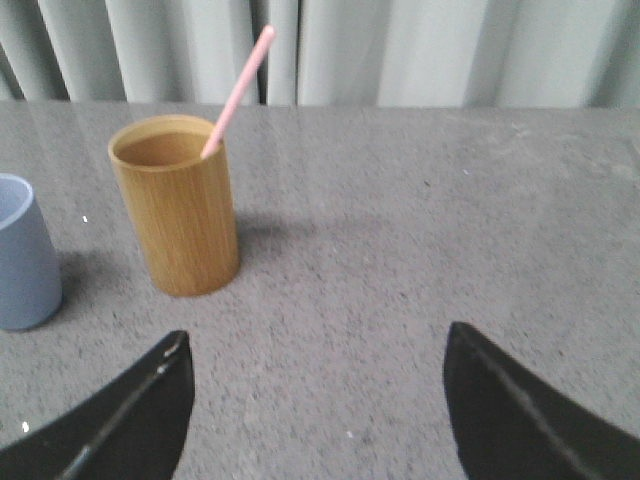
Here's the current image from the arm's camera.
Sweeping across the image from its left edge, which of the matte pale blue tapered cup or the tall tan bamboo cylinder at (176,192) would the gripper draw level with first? the matte pale blue tapered cup
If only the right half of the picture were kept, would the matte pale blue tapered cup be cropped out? yes
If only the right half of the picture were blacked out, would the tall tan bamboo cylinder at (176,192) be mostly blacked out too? no
